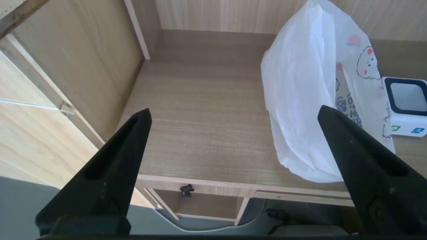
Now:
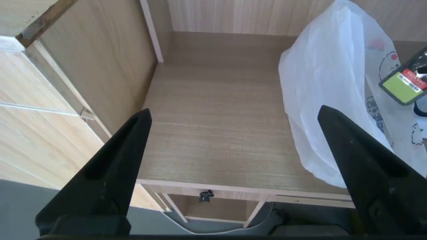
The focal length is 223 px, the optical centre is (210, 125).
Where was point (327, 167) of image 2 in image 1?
[301, 162]
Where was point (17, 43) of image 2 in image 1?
out of view
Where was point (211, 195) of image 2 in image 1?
[191, 189]
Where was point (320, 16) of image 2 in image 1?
[297, 14]
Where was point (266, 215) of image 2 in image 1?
[257, 212]
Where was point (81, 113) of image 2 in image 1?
[60, 107]
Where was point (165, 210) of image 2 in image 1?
[156, 207]
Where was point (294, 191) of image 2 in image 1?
[270, 186]
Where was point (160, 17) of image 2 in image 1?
[146, 14]
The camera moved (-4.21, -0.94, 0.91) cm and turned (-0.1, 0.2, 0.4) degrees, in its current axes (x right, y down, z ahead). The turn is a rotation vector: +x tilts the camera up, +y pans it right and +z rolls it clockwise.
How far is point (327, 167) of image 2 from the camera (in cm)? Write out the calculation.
Same point in image 1: (301, 162)
Lens distortion: small
Corrected for the turn = (301, 162) rotated by (0.1, -0.2, -0.4) degrees = (300, 161)
Shift in x = 300 − 327 = -27 px
Pixels from centre = 300 − 210 = 90 px
Depth = (focal length × move right − pixels from centre × move ahead) ÷ shift = (223 × (-4.21) − 90 × 0.91) ÷ (-27) = (-938.83 − 81.9) ÷ (-27) = -1020.73 ÷ (-27) = 37.8 cm
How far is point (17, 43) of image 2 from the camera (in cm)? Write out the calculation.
Same point in image 1: out of view, so can't triangulate
Estimated depth ≈ 25.0 cm
